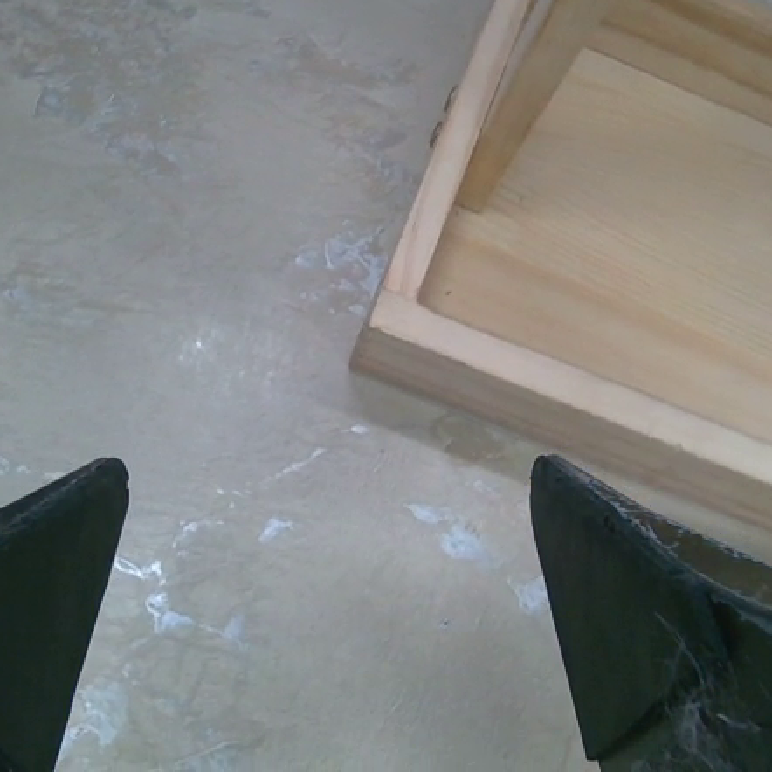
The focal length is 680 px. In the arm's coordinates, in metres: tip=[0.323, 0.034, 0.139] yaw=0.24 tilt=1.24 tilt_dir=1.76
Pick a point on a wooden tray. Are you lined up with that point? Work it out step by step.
Wooden tray: pixel (673, 299)
Where the gripper would land if lowered straight down: (292, 546)
Error right in the image ≈ 0.173 m
Error up in the image ≈ 0.115 m
Image right, in the arm's axes = (cos(yaw), sin(yaw)) = (cos(0.24), sin(0.24)) = (0.971, 0.238)
Image up, in the arm's axes = (-sin(yaw), cos(yaw)) = (-0.238, 0.971)
Move = error right · image right + error up · image up = 0.173 · (0.971, 0.238) + 0.115 · (-0.238, 0.971) = (0.141, 0.153) m
New position = tip + move = (0.323, 0.034) + (0.141, 0.153) = (0.464, 0.187) m
Distance to move = √(0.141² + 0.153²) = 0.208 m
Lined up (within 0.02 m)? 0.208 ≥ 0.02, so no
